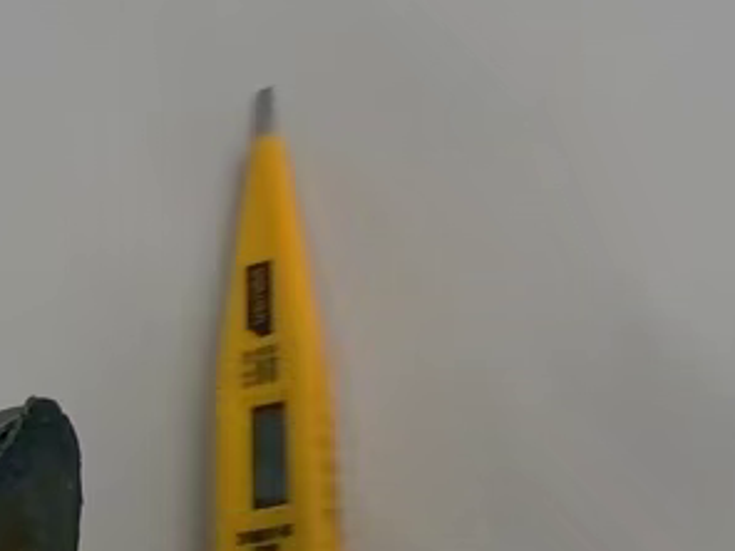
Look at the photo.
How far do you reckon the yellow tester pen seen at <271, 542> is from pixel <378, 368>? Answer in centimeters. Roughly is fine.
4 centimeters
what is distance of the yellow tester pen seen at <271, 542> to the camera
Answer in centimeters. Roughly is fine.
13 centimeters
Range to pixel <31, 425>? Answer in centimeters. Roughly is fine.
9 centimeters
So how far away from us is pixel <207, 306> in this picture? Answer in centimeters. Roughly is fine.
16 centimeters
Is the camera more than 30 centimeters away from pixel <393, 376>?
nope
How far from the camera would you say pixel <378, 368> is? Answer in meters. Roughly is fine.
0.16 meters
